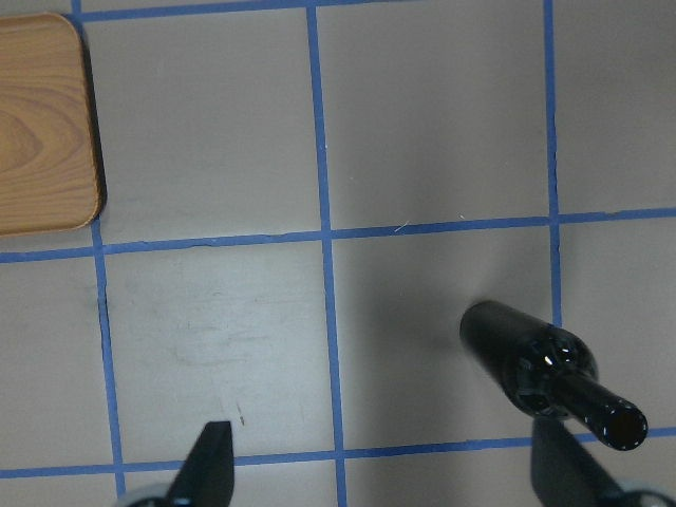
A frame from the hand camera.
(1) Which way to the bottle from the tool tip, left or right?
Solution: right
(2) how far ahead along the gripper direction is the bottle
Report lengths in mm. Digits only.
Solution: 186
